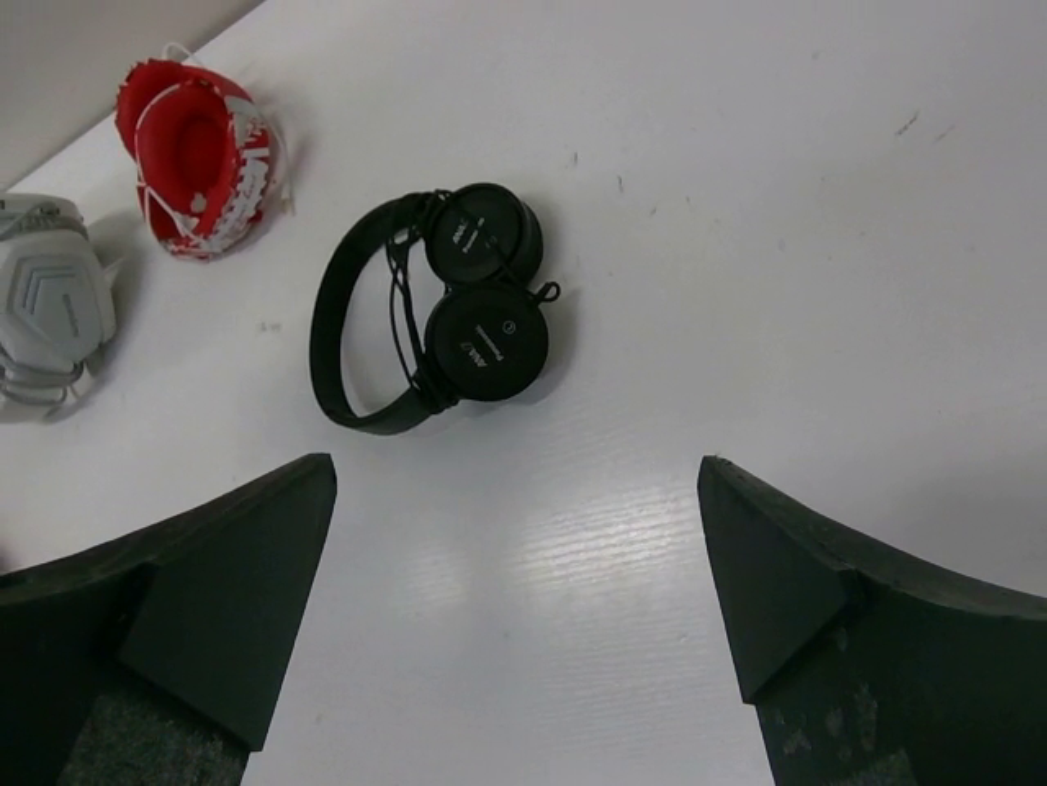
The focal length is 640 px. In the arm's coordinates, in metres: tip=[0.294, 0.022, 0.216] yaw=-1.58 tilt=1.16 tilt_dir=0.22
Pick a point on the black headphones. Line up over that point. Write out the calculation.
Black headphones: pixel (485, 351)
Where the gripper would land: (711, 509)
Gap right in the picture: about -0.106 m
Gap up in the picture: about 0.084 m
Picture right, in the arm's axes = (cos(yaw), sin(yaw)) = (cos(-1.58), sin(-1.58)) = (-0.009, -1.000)
Picture up, in the arm's axes = (-sin(yaw), cos(yaw)) = (1.000, -0.009)
Move = gap right * picture right + gap up * picture up = -0.106 * (-0.009, -1.000) + 0.084 * (1.000, -0.009) = (0.085, 0.105) m
Target = tip + move = (0.294, 0.022) + (0.085, 0.105) = (0.379, 0.127) m
Length of the move = sqrt(0.085^2 + 0.105^2) = 0.135 m
Lined up to begin with (within 0.02 m)? 0.135 >= 0.02, so no
